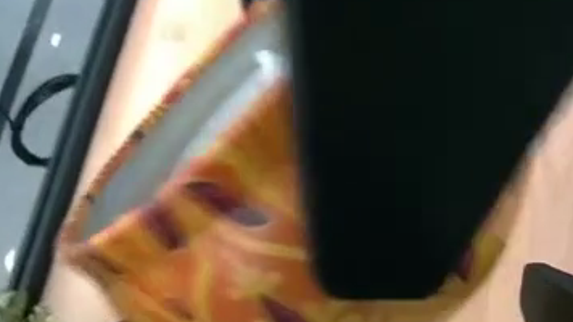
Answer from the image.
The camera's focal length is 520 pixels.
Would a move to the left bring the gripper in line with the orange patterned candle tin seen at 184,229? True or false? true
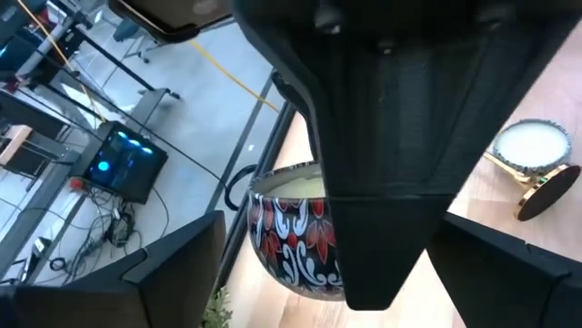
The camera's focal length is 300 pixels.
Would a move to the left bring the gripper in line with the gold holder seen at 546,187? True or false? false
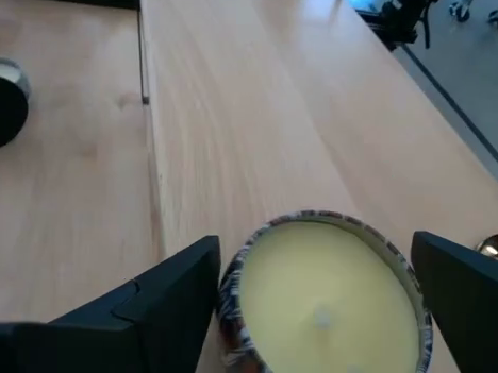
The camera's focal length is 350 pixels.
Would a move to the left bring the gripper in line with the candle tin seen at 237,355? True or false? true
